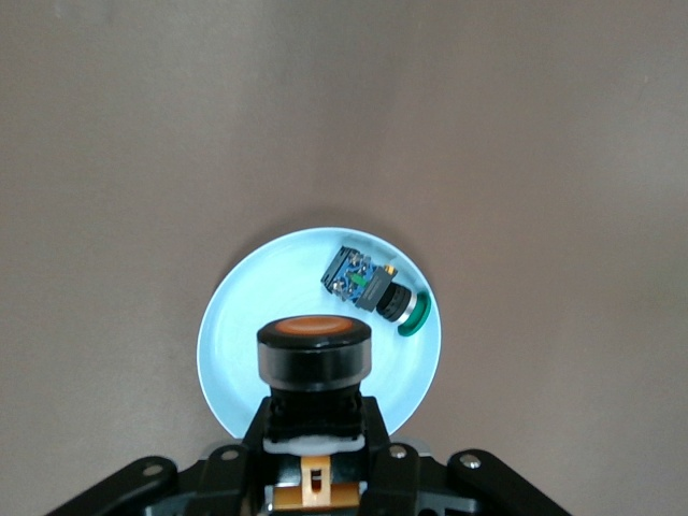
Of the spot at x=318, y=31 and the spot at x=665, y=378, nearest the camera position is the spot at x=318, y=31.
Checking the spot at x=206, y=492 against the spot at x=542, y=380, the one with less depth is the spot at x=206, y=492.
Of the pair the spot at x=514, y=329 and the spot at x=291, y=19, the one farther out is the spot at x=514, y=329.
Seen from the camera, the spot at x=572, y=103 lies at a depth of 34 cm.
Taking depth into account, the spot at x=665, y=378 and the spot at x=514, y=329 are 20 cm apart.
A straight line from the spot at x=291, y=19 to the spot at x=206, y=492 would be 29 cm long.
